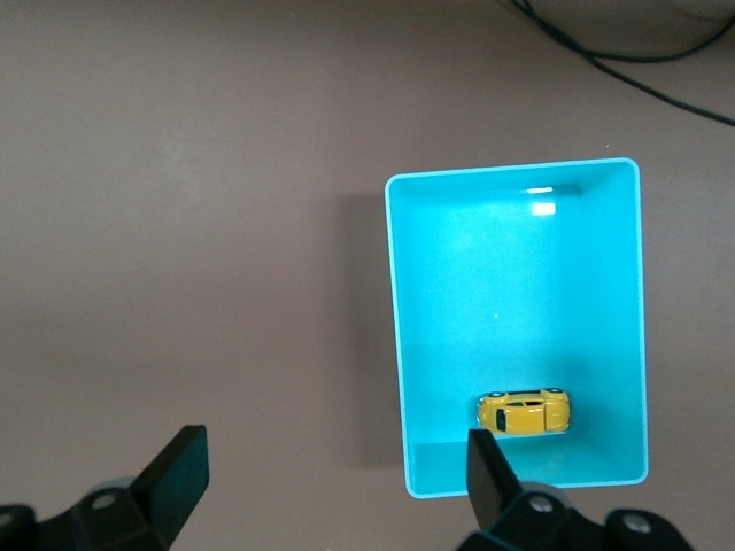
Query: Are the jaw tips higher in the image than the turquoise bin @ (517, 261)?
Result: Nope.
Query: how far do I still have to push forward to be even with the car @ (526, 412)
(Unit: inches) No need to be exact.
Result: 13
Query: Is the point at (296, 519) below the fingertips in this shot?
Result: Yep.
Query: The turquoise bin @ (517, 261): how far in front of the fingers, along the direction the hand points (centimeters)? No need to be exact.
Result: 36
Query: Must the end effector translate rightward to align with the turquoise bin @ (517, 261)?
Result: Yep.
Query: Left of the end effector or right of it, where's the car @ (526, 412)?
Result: right
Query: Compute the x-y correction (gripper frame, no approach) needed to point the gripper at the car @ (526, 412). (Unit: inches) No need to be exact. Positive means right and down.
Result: (8, 5)
